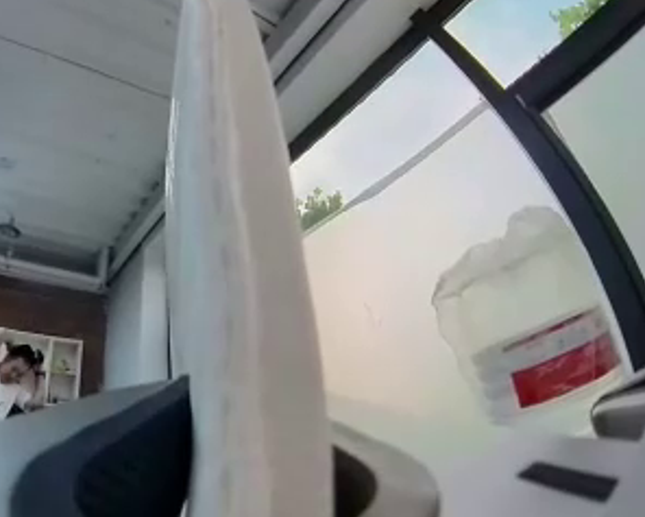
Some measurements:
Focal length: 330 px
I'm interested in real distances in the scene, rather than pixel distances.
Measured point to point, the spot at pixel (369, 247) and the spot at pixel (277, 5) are 1.3 meters apart.
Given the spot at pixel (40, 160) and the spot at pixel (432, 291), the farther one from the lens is the spot at pixel (40, 160).
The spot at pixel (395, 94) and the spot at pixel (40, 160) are 2.4 meters apart.
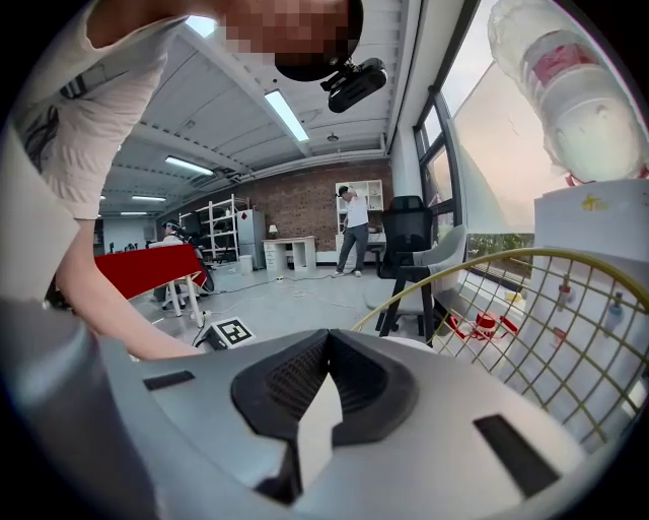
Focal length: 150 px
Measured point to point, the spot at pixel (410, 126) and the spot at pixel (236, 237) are 4.5 meters apart.
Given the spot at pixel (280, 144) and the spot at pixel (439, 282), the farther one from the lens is the spot at pixel (280, 144).
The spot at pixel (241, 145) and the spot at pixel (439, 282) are 4.0 meters apart.
